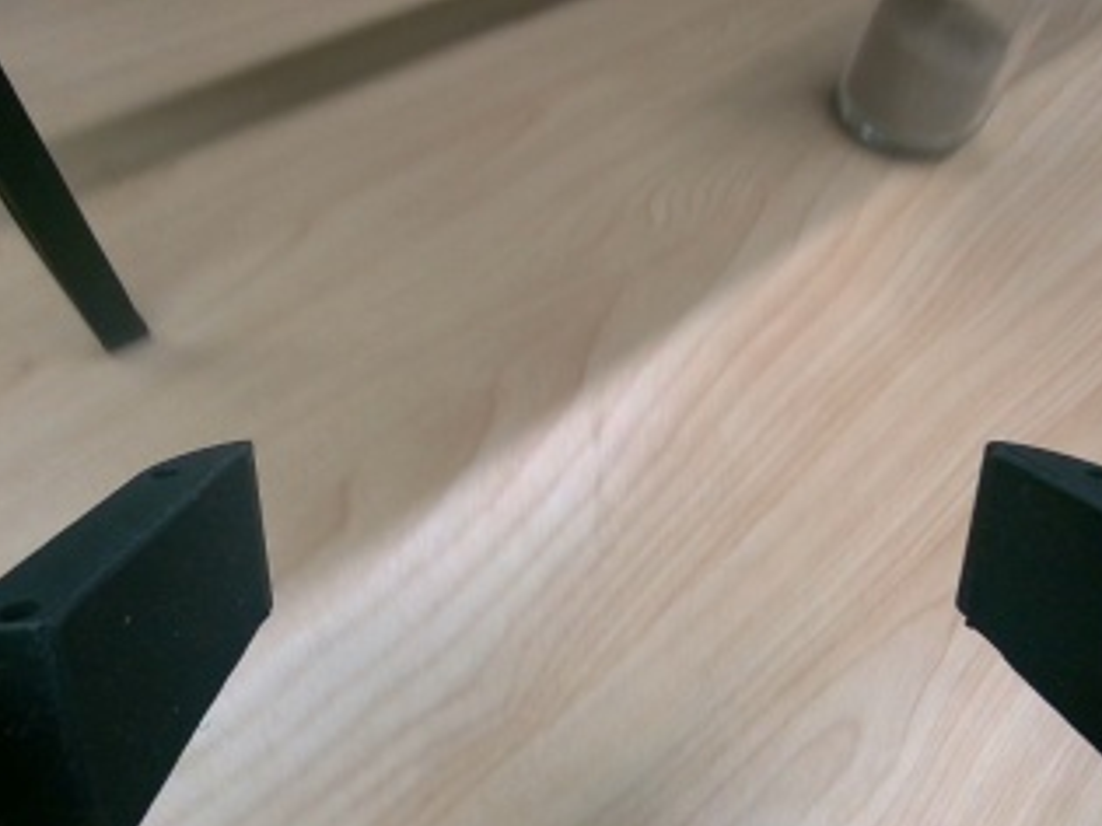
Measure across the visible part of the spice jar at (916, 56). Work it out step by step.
True size ~ 5.7 cm
Endpoints: (867, 34), (997, 93)
Size in the image = sqrt((997 - 867)**2 + (93 - 34)**2) = 143 px
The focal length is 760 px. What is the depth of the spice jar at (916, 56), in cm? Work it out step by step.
Depth = focal length * true size / size in the image = 760 * 5.7 / 143 = 30.3 cm
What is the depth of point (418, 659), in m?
0.183
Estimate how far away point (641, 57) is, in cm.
35.1
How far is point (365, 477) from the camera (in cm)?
21.1
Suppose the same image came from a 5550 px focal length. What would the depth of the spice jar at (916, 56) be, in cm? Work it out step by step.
Depth = focal length * true size / size in the image = 5550 * 5.7 / 143 = 221.2 cm
